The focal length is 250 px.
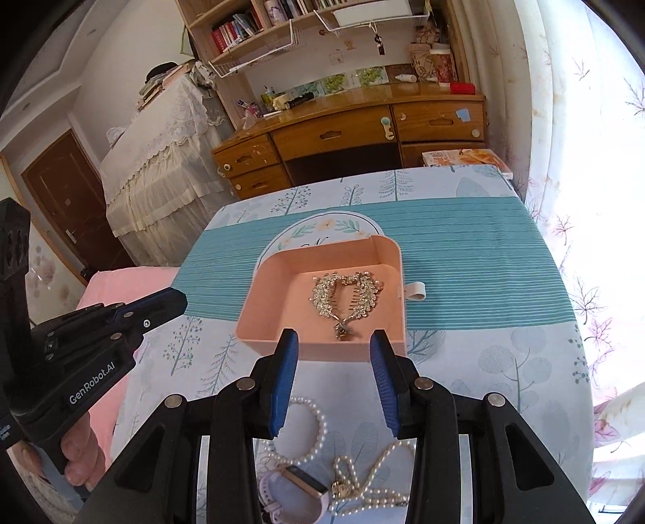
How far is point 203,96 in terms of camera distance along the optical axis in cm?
90.6

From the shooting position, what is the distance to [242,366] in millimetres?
272

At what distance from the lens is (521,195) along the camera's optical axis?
23.52 inches

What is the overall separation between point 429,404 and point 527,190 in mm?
760

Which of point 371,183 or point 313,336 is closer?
point 313,336

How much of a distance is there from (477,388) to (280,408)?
19.0cm

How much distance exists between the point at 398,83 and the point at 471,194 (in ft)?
3.502

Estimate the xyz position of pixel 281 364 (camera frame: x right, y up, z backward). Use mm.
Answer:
(-20, -35, -92)

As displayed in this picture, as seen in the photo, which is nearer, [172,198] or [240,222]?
[240,222]

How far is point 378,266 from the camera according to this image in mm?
306

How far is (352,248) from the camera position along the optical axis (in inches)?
11.51

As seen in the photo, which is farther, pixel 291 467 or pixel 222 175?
pixel 222 175

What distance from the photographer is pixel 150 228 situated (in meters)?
1.374

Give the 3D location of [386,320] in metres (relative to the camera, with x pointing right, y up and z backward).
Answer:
(0.057, -0.047, -0.255)

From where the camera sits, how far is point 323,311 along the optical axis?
276 millimetres

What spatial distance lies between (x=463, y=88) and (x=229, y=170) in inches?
42.36

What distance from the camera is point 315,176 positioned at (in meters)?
1.028

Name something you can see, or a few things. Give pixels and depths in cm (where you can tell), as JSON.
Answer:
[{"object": "pink watch", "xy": [294, 490]}, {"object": "gold leaf hair comb", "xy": [345, 296], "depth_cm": 29.3}, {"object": "tablecloth", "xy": [483, 261], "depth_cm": 26.0}, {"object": "pink box", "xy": [266, 306], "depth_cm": 30.1}, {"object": "pearl necklace", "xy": [375, 468]}, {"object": "pearl bracelet", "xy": [313, 423]}]
